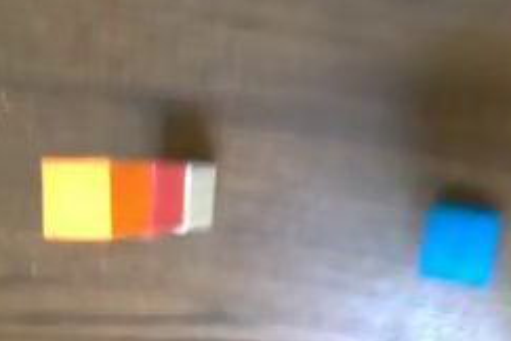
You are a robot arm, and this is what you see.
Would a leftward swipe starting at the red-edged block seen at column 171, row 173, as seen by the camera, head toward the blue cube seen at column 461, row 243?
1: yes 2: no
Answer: 2
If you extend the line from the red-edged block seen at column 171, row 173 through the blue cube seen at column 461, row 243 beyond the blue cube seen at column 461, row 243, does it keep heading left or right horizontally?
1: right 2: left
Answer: 1
